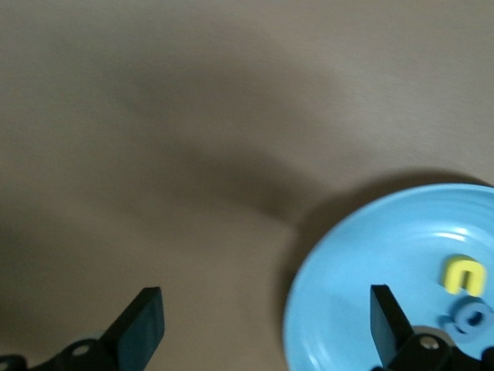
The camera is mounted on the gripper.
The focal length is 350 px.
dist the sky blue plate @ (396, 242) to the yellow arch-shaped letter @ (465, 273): 5 cm
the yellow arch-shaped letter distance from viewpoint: 23 cm
